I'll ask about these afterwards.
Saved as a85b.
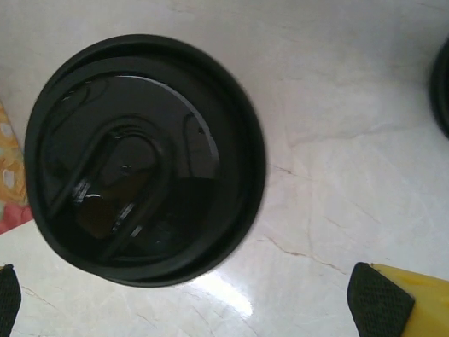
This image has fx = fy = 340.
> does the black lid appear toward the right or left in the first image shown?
left
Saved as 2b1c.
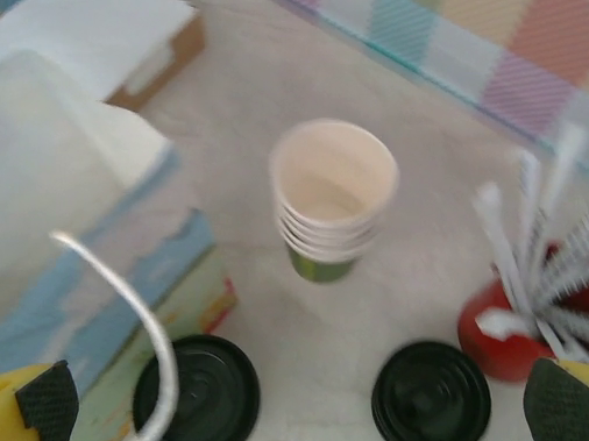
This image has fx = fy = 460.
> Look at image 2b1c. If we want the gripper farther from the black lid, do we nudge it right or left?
left
